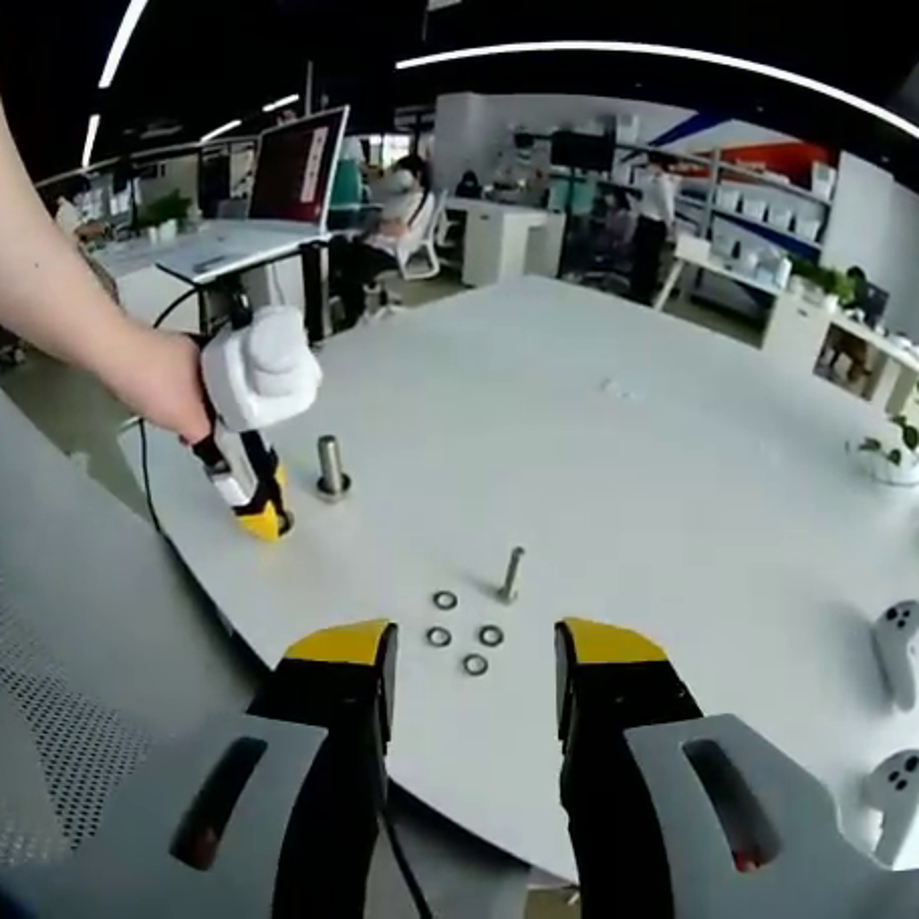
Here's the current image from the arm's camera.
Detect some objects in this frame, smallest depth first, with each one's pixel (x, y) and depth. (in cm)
metal peg: [333, 484]; 38.4 cm
computer monitor: [295, 164]; 69.3 cm
green potted plant: [168, 212]; 224.5 cm
white cabinet: [797, 329]; 231.9 cm
computer monitor: [569, 150]; 380.7 cm
white cabinet: [500, 240]; 384.6 cm

